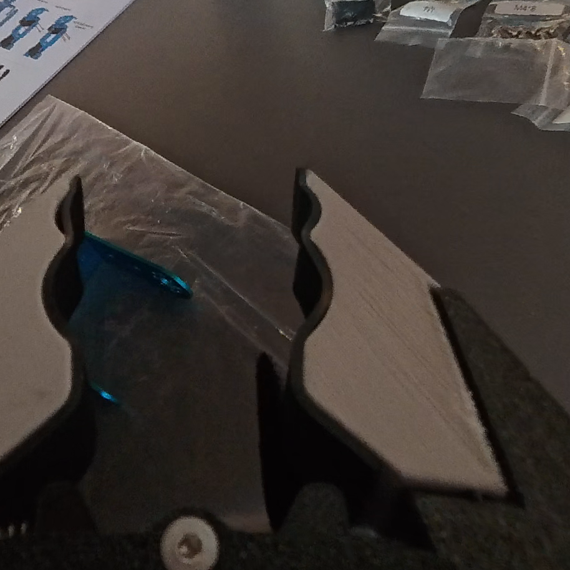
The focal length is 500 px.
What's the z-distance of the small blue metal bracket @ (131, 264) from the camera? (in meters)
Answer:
0.227 meters
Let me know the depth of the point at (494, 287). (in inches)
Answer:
8.4 inches
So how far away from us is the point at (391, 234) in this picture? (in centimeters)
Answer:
22.9 centimeters
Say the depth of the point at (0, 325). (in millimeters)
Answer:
77 millimeters
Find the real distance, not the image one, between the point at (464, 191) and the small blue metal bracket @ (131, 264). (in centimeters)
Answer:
15.3 centimeters
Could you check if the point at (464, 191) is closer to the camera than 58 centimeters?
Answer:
yes
